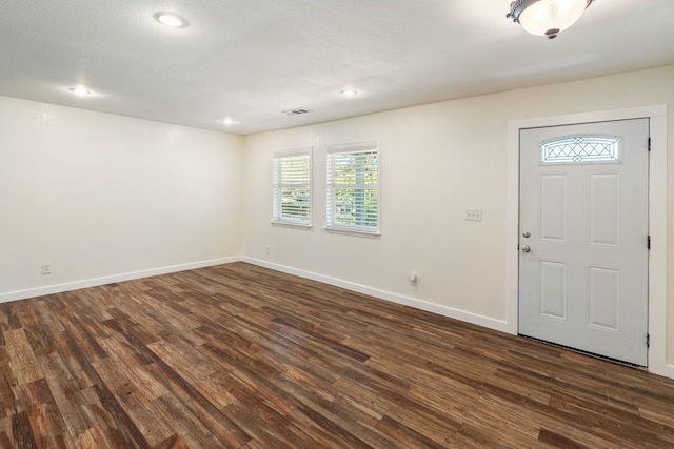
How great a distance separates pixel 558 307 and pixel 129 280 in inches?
226

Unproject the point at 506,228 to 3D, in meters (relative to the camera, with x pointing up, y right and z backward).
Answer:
(-0.04, 1.78, -3.40)

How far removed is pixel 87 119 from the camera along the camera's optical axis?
458 centimetres

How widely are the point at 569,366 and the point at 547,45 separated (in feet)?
8.46

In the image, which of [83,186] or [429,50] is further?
[83,186]

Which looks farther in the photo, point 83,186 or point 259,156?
point 259,156

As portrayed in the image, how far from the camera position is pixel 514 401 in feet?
7.38

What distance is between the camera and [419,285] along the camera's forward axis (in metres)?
4.07

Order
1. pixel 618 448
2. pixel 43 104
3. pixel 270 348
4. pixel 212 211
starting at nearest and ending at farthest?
pixel 618 448, pixel 270 348, pixel 43 104, pixel 212 211

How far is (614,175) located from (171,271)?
6.09 m

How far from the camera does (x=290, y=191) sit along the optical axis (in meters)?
5.76

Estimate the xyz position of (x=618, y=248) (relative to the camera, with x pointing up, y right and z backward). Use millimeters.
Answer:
(-213, 2474, -2830)

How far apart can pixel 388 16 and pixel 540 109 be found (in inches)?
79.7

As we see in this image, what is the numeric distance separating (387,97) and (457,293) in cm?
241

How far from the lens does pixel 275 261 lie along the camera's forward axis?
5977mm

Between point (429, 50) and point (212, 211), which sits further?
point (212, 211)

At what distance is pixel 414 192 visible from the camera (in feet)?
13.4

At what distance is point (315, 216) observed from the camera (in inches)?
208

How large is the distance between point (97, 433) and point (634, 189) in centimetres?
430

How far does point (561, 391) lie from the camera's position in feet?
7.77

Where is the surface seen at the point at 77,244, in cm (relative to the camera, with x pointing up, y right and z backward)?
(-28, -370, -459)

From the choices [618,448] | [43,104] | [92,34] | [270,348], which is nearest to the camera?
[618,448]

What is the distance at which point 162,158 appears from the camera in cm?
537
